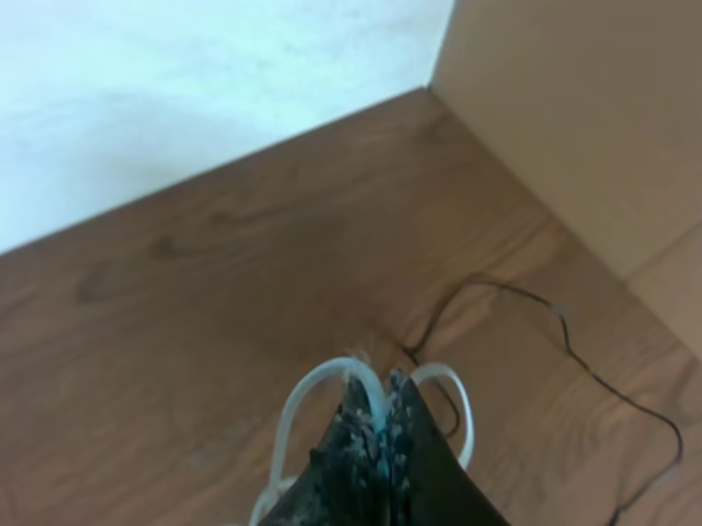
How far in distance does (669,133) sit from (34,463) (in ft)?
2.293

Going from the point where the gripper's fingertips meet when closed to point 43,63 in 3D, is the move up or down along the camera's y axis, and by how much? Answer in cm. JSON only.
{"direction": "up", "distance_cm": 20.6}

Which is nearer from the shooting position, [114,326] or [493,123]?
[114,326]

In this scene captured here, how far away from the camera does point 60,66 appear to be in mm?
425

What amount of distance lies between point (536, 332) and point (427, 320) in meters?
0.130

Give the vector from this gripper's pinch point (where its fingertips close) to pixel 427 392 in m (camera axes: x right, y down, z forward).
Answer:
(0.078, 0.103, 0.406)

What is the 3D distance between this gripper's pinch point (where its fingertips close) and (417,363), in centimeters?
43.4

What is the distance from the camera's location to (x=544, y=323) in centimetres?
55.6

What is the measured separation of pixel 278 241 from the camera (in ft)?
1.906

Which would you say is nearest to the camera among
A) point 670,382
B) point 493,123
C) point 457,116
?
point 670,382

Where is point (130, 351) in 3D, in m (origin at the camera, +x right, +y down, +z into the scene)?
(-0.225, 0.091, 0.496)

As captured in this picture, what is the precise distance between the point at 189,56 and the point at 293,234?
0.223 metres

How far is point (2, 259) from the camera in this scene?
21.06 inches

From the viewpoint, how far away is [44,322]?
0.503 m

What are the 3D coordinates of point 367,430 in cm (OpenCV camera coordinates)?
(0.3, 2.6, 7.4)

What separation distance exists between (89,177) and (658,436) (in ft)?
2.230

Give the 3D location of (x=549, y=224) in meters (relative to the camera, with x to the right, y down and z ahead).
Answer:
(0.271, -0.053, 0.635)

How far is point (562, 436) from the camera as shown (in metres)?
0.489

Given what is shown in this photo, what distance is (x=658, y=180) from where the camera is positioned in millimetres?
512

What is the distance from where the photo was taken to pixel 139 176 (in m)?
0.566

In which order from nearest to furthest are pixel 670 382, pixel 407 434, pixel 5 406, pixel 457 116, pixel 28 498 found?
1. pixel 407 434
2. pixel 28 498
3. pixel 5 406
4. pixel 670 382
5. pixel 457 116

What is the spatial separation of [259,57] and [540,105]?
0.355m

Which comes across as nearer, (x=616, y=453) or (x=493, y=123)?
(x=616, y=453)

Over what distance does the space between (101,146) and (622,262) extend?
629 mm

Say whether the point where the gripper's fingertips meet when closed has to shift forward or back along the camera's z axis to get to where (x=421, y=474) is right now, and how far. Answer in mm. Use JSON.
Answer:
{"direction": "back", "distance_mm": 33}

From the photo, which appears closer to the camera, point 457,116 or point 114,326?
point 114,326

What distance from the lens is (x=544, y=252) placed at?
2.004ft
